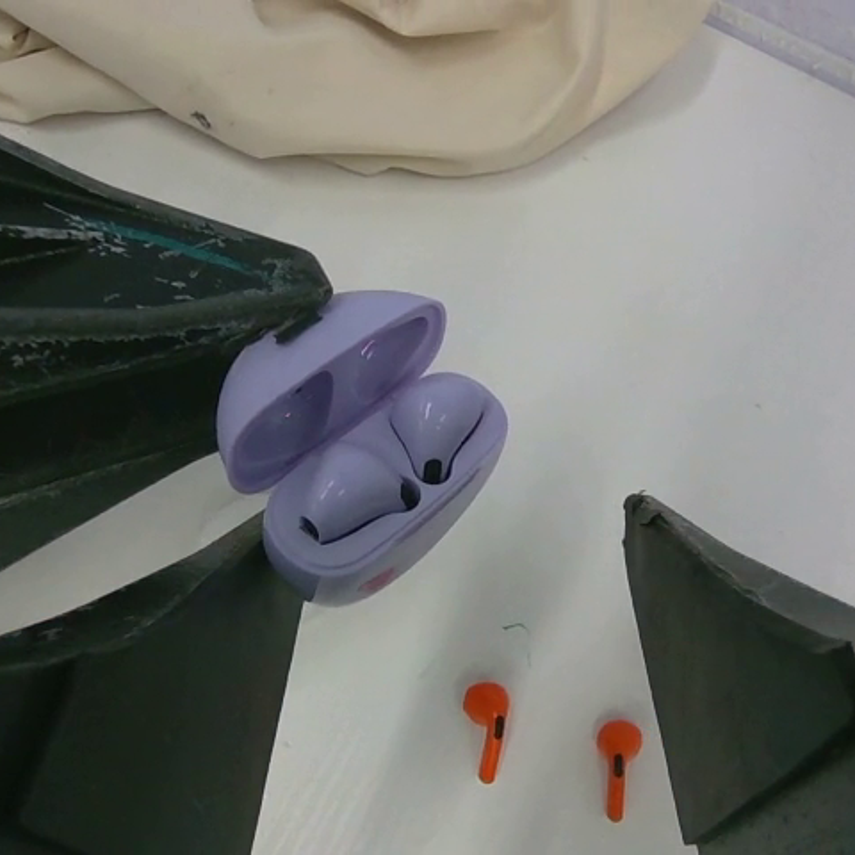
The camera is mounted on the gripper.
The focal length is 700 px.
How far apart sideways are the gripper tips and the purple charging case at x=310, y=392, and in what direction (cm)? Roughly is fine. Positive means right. -2
